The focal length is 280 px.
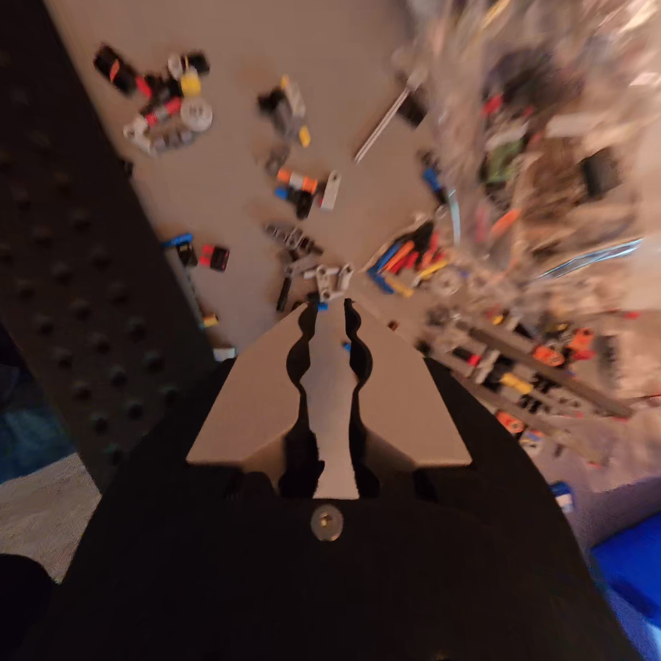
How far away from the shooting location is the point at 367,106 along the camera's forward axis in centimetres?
18.6

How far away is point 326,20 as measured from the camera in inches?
7.05

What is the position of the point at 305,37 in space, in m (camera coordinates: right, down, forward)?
(-0.016, -0.189, 0.179)

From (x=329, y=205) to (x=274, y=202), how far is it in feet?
0.122

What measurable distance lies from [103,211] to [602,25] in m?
0.309

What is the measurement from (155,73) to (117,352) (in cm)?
17.3

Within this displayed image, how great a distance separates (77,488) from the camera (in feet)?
2.906

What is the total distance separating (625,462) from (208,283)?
0.315 metres

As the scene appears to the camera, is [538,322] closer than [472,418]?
No

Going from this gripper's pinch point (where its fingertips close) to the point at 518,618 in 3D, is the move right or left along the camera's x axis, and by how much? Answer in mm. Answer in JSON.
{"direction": "right", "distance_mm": 26}

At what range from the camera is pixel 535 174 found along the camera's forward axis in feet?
0.578

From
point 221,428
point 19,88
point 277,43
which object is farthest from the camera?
point 277,43

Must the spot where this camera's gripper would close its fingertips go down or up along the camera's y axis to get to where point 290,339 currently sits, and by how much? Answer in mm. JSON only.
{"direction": "down", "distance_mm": 18}

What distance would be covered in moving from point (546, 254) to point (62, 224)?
29.3 centimetres

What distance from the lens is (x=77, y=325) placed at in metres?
0.159

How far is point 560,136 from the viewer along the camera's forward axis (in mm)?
168

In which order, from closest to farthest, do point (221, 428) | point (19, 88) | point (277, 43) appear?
point (221, 428), point (19, 88), point (277, 43)

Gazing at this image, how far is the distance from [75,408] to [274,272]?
143 millimetres

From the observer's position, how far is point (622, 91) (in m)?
0.163

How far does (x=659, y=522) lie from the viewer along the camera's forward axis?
8.72 inches

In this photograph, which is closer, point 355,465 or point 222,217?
point 222,217

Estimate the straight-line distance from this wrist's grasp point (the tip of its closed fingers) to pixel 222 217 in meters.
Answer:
0.098

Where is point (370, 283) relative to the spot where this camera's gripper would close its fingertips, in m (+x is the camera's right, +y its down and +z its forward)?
(0.028, -0.018, 0.042)

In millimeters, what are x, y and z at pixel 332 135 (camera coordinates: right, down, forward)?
(1, -130, 185)

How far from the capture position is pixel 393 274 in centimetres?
19.4

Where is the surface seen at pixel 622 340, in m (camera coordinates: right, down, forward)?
(0.218, 0.007, 0.207)

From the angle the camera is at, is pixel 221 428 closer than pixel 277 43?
Yes
